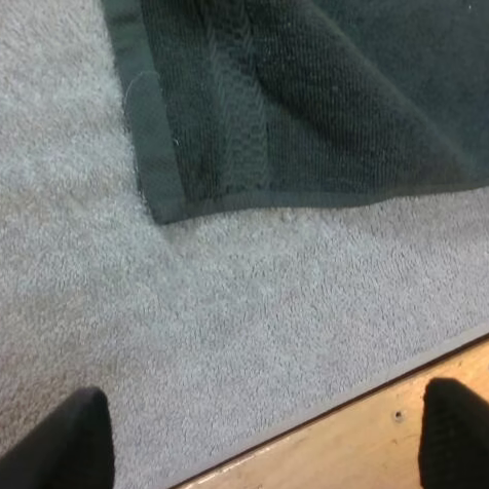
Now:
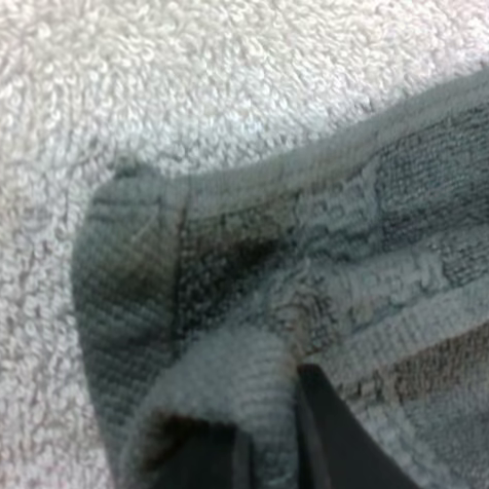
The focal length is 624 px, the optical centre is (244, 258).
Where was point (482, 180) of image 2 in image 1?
out of view
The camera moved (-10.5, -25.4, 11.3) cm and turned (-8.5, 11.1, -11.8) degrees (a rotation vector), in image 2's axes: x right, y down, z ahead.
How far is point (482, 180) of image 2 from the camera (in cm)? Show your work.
Match in image 1: out of view, so can't triangulate
Estimated depth ≈ 13.2 cm
